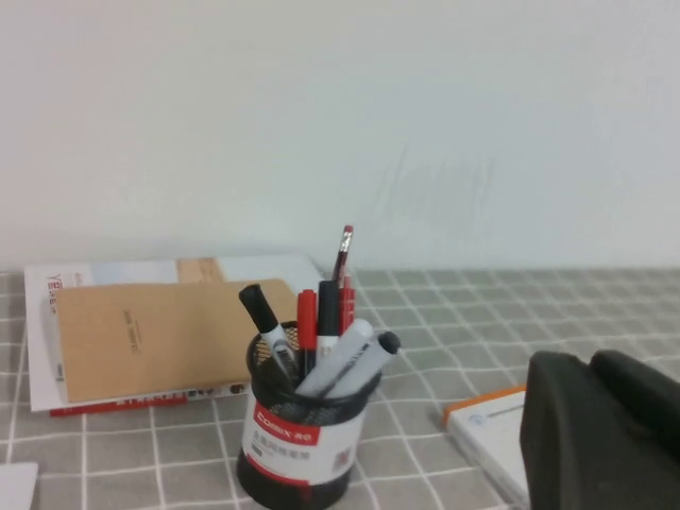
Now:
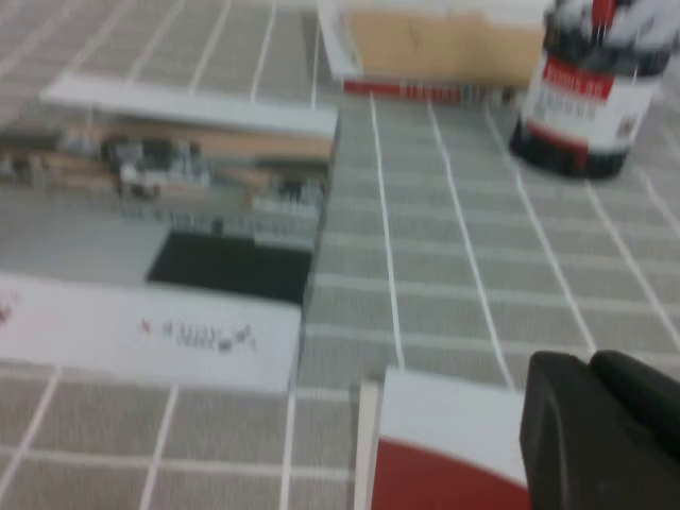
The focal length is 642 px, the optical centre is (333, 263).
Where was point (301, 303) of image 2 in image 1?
out of view
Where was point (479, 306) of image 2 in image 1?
out of view
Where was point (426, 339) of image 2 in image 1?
out of view
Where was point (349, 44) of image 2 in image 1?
[57, 352]
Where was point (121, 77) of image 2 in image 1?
out of view
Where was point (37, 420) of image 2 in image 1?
out of view
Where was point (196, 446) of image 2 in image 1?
out of view
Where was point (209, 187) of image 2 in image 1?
out of view
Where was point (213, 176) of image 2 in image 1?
out of view
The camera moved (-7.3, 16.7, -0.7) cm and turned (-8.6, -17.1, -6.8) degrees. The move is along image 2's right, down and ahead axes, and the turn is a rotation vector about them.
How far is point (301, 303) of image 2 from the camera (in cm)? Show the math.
Same point in image 1: out of view, so can't triangulate
Depth ≈ 32.2 cm
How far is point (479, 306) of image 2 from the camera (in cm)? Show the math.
Same point in image 1: out of view, so can't triangulate
Depth ≈ 33.9 cm
